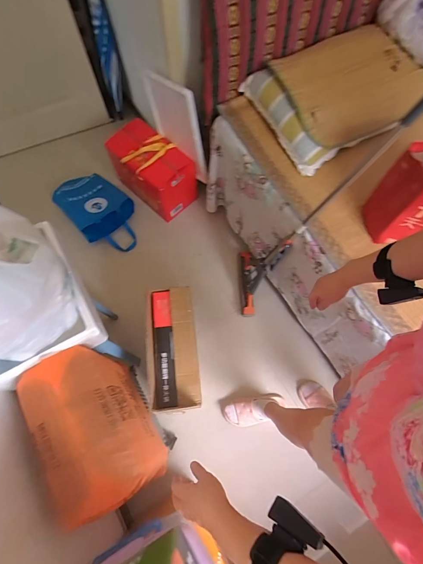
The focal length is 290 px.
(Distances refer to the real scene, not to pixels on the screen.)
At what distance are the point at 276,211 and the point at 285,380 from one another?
746 mm

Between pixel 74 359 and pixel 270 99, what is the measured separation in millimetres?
1160

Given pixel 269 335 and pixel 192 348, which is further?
pixel 269 335

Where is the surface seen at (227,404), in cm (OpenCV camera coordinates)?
(7.4, 54.2, 126.0)

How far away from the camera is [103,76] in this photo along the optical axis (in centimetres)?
196.7

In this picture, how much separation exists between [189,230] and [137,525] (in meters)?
1.406

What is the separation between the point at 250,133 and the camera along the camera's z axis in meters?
1.203

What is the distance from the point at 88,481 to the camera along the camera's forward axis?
65.1 cm

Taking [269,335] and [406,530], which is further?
[269,335]

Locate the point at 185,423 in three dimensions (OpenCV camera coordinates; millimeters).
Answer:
(-112, 607, 1215)

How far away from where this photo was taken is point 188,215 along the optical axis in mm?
1733

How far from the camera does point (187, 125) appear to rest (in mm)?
1353

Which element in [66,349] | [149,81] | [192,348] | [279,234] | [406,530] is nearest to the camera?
[406,530]

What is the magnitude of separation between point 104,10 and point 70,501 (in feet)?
7.190

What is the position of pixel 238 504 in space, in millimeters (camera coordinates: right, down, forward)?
(115, 933, 1161)

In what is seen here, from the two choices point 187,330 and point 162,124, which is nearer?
point 187,330

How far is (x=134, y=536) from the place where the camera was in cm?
64.7

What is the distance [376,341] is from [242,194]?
79.2 cm

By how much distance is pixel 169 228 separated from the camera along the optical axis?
1.716 meters

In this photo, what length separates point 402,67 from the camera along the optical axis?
121.3 centimetres

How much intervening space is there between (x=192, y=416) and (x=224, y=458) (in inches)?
9.11

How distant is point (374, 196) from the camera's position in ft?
2.965

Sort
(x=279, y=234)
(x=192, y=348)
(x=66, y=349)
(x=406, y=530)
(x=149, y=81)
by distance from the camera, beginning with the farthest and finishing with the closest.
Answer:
(x=149, y=81), (x=279, y=234), (x=192, y=348), (x=66, y=349), (x=406, y=530)
